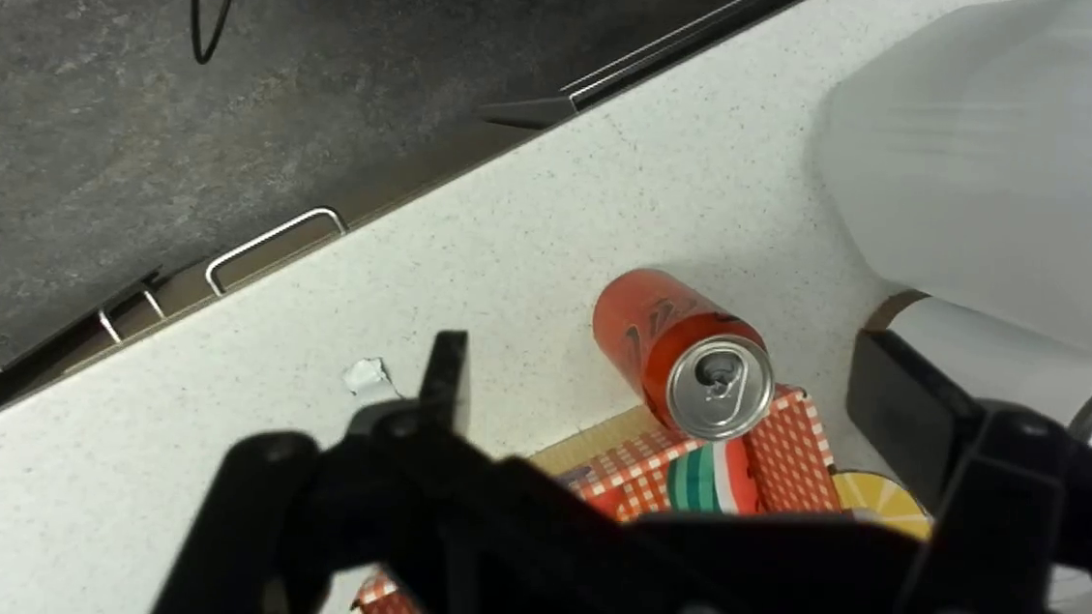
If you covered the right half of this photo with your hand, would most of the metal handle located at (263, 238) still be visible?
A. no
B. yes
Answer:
B
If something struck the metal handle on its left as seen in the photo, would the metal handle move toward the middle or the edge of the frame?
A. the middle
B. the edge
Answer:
A
